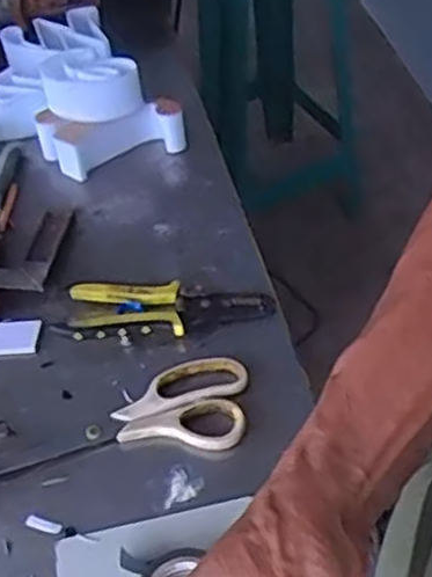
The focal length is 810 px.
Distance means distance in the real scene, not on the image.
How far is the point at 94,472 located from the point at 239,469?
10.4cm

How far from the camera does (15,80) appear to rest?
846 millimetres

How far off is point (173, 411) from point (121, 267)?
15.8cm

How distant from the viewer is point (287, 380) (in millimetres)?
609

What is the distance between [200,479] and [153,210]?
0.304 m

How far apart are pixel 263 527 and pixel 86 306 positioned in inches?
15.31

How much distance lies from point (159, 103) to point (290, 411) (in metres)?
0.359

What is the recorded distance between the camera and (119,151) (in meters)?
0.819

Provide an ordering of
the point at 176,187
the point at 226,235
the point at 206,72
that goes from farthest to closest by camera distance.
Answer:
the point at 206,72 → the point at 176,187 → the point at 226,235

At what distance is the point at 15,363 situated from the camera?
2.096ft

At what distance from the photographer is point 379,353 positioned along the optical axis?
0.361 m

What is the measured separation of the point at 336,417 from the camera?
0.344m

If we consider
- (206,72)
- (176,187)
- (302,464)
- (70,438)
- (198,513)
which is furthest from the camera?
(206,72)

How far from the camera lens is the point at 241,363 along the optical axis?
613 millimetres

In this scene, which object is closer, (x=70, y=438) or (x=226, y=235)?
(x=70, y=438)

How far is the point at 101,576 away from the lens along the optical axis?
0.501 metres

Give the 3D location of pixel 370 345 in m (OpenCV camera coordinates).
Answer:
(0.069, 0.026, 0.364)

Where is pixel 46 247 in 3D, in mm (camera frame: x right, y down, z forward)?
(-147, -35, 714)

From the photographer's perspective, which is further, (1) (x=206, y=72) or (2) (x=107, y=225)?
(1) (x=206, y=72)

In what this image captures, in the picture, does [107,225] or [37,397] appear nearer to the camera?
[37,397]

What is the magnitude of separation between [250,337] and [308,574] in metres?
0.359

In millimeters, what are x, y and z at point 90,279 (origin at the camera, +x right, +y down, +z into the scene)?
(-104, -6, 679)

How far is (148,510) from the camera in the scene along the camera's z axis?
0.537 metres
